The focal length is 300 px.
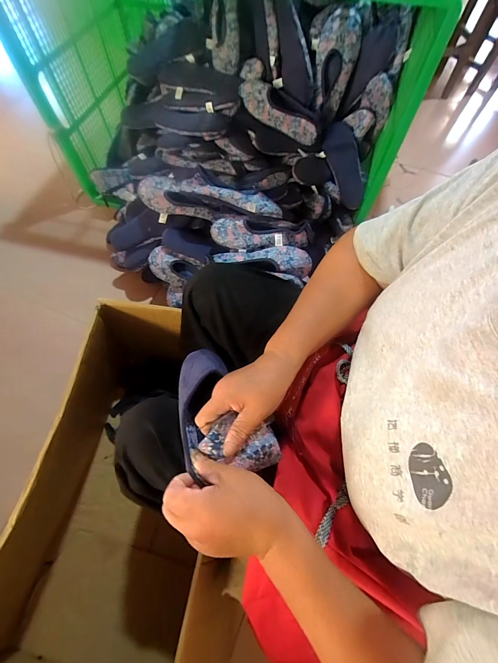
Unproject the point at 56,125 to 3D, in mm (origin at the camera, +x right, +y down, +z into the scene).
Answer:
(-633, -676, 988)

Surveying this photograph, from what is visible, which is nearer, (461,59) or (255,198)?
(255,198)

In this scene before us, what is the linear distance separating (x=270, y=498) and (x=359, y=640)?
4.69 inches

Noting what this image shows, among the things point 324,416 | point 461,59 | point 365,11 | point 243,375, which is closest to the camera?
point 243,375

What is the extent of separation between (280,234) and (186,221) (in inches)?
10.73

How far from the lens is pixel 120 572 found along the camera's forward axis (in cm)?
69.1

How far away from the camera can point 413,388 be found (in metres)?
0.258

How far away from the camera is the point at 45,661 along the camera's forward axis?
2.020 feet

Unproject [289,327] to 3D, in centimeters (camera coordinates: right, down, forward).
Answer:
(5.1, -0.5, 38.0)

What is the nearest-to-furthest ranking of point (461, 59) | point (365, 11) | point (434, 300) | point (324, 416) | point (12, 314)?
point (434, 300)
point (324, 416)
point (365, 11)
point (12, 314)
point (461, 59)

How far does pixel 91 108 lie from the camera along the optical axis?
3.613ft

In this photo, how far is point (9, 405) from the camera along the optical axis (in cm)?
87.0

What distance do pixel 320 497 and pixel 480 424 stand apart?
0.804ft

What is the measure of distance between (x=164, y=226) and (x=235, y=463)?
28.45 inches

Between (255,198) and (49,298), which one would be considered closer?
(255,198)

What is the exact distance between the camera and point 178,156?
926 millimetres

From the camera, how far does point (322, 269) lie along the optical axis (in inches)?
16.06

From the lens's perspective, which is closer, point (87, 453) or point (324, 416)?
point (324, 416)

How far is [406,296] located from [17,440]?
40.76 inches

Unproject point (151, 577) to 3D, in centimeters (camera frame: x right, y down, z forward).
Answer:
(-22.1, 55.7, 68.1)

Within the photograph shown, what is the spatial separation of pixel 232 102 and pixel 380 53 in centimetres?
41.9

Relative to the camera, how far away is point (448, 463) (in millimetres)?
208

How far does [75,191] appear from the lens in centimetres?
121.6
